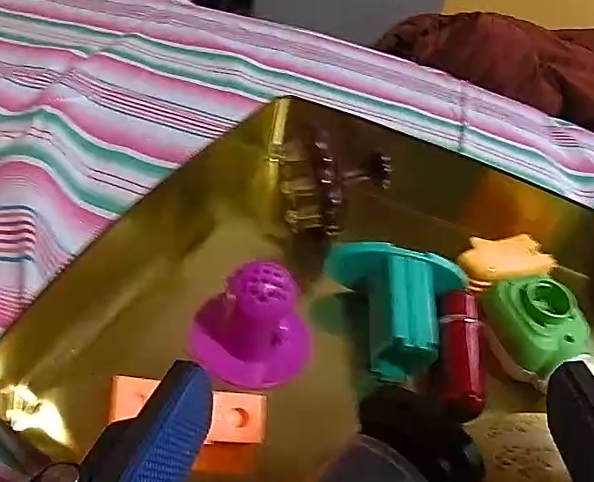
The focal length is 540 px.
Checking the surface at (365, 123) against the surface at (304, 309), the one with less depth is the surface at (304, 309).
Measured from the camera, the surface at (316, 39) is 56.0 centimetres away.
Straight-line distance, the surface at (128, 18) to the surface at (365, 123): 34.3 centimetres.
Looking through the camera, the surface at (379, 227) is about 34.3 centimetres away.
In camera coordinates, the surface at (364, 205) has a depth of 35.8 centimetres.
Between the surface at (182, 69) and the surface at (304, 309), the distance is 28.4 centimetres.
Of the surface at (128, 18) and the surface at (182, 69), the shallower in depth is the surface at (182, 69).
